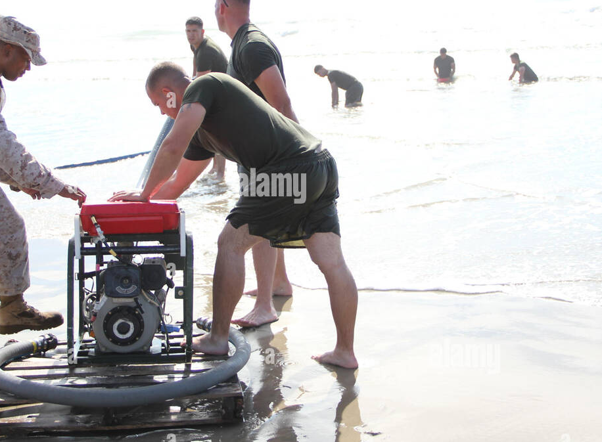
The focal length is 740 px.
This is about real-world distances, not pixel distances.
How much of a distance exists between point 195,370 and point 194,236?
3.19 meters

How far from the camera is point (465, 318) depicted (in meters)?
4.60

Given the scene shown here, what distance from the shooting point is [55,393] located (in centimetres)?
304

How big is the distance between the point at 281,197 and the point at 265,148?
0.83 ft

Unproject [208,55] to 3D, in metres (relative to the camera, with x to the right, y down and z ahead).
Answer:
(-0.77, -1.37, 6.06)

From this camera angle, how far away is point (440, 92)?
18.6 meters

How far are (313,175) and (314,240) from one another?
36cm

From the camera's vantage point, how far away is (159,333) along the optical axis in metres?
3.85

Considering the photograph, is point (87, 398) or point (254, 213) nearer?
point (87, 398)

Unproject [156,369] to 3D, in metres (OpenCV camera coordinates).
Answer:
(-0.67, 0.69, 3.39)

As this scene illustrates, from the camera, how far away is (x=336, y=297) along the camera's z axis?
378 centimetres

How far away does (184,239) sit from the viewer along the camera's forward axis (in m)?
3.29

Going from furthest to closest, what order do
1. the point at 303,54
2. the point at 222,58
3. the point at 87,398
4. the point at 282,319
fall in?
1. the point at 303,54
2. the point at 222,58
3. the point at 282,319
4. the point at 87,398

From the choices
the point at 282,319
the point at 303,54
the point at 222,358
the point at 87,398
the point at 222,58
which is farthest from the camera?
the point at 303,54

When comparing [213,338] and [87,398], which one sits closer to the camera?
[87,398]

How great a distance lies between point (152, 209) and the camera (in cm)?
326

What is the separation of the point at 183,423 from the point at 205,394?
0.15m

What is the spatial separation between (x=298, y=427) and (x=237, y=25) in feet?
8.52

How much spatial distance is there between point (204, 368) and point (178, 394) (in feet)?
1.01

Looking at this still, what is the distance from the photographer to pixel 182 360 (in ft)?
11.5

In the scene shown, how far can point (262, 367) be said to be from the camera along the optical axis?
3951 millimetres

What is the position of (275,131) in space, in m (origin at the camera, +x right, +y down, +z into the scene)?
(-0.12, -0.44, 3.59)

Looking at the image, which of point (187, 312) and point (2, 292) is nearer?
point (187, 312)
